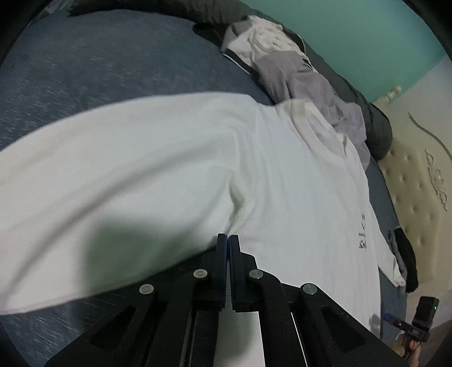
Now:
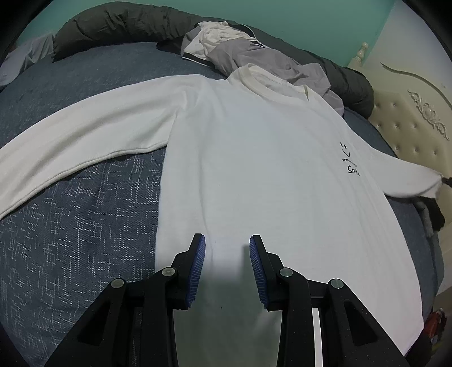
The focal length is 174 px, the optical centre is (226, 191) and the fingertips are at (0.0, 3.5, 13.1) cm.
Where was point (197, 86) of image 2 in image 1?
[251, 121]
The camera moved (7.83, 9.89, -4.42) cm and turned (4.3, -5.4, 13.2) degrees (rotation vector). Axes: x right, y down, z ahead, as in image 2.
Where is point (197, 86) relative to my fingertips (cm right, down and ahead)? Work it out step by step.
Same point in image 1: (251, 121)
Lens distortion: too large to triangulate
Depth by eye ≈ 24.8 cm
Right of the camera ≈ -4.7 cm
Down from the camera ≈ -17.4 cm
From the fingertips = (right, down, depth) - fingertips = (-4.7, -17.4, 24.8) - (0.0, 3.5, 13.1) = (-4.7, -20.9, 11.7) cm
If I closed now, would that point be between the fingertips? no
